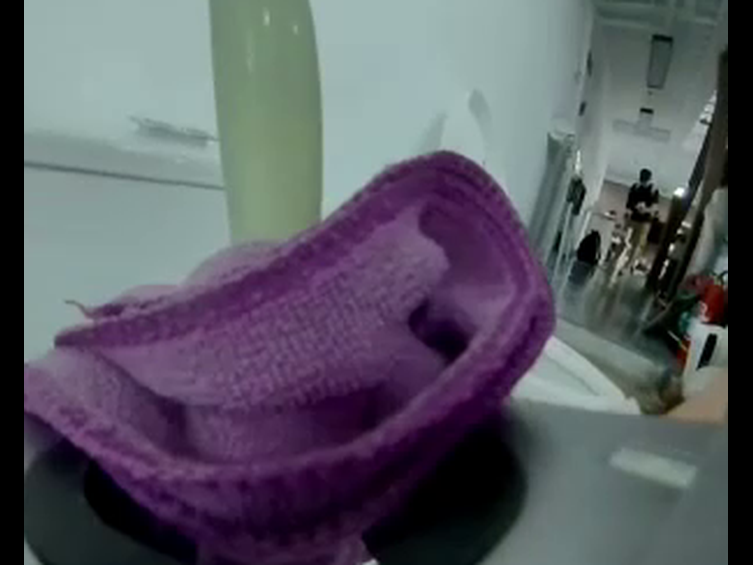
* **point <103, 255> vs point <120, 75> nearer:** Point <103, 255>
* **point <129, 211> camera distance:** 0.23 m
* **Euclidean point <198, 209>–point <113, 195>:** 0.08 m
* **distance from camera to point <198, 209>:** 0.28 m
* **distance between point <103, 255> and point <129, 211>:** 0.04 m
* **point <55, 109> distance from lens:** 0.27 m
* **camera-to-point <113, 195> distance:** 0.21 m
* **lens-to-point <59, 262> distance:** 0.20 m
